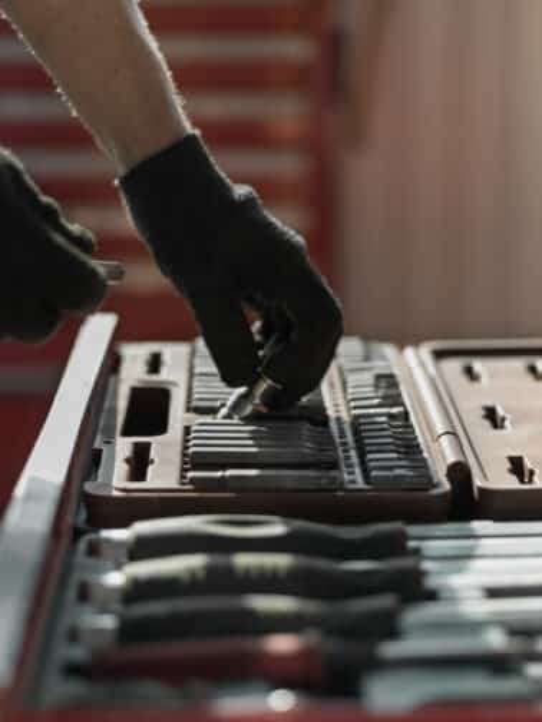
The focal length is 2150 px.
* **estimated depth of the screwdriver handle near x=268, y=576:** 99.0 centimeters
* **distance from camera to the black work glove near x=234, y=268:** 116.6 centimeters
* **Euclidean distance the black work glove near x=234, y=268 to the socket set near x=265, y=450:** 10.0 centimeters
